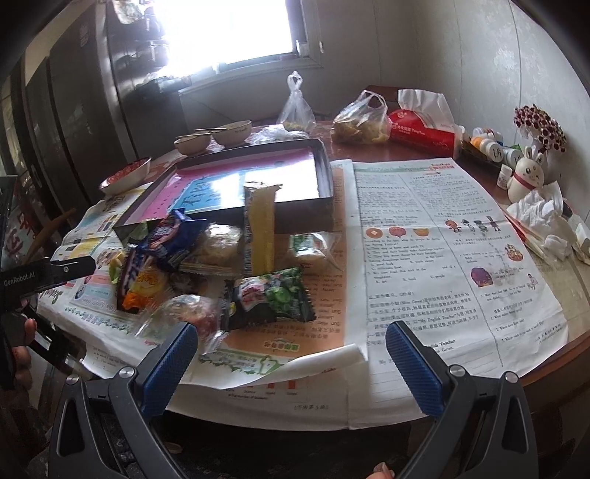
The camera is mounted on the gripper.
Input: the dark green packet at (273,296) broader than 7 cm
Reply YES or NO.
Output: NO.
Input: Let me check the distance from the dark green packet at (273,296) to the yellow packet at (259,196).
Output: Best guess: 9.6 cm.
Input: Identify the one closer to the camera: the dark green packet at (273,296) or the yellow packet at (259,196).
Output: The dark green packet is nearer the lens.
